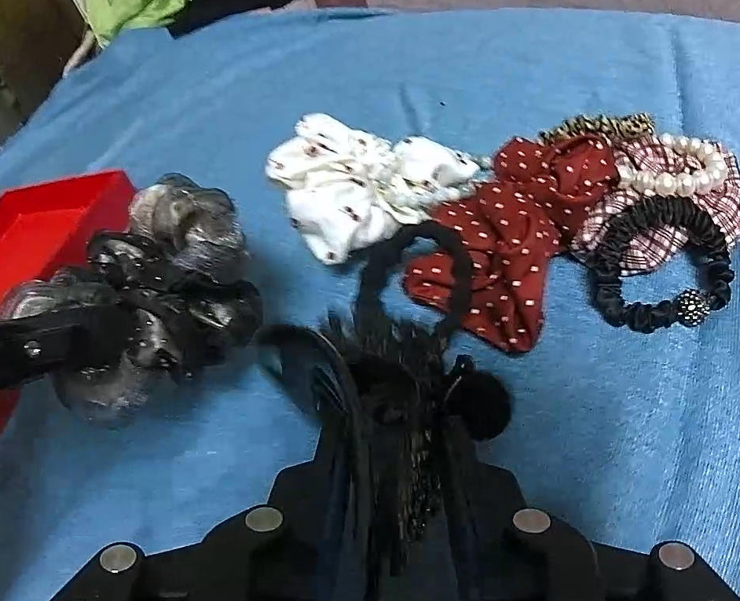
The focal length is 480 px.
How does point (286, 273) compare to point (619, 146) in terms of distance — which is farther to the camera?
point (286, 273)

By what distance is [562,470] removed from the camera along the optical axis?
138mm

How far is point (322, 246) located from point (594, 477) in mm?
137

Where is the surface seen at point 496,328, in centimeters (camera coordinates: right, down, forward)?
(4.5, 1.0, 16.8)

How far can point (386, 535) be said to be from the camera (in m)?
0.10

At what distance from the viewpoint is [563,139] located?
0.609ft

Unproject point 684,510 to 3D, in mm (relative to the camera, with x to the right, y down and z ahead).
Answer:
(96, 65, 114)

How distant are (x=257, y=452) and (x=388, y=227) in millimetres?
106

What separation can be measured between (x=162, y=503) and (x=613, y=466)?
0.557ft

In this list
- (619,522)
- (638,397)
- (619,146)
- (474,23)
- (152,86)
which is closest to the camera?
(619,522)

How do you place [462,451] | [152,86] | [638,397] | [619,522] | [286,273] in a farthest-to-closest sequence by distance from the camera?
[152,86] → [286,273] → [638,397] → [619,522] → [462,451]

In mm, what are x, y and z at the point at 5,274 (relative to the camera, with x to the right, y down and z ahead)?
(-330, -23, 344)

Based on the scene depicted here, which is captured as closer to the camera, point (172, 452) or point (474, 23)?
point (172, 452)

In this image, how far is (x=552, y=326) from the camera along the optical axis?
6.77 inches

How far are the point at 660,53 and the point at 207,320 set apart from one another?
338mm

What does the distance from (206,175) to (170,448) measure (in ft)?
0.68

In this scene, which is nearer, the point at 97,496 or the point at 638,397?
the point at 638,397

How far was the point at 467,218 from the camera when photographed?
0.19 m

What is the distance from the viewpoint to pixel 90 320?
0.14 metres

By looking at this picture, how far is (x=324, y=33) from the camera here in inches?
18.28

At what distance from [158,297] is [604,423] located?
160 mm

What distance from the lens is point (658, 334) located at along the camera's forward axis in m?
0.15

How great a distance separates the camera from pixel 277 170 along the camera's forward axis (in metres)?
0.20
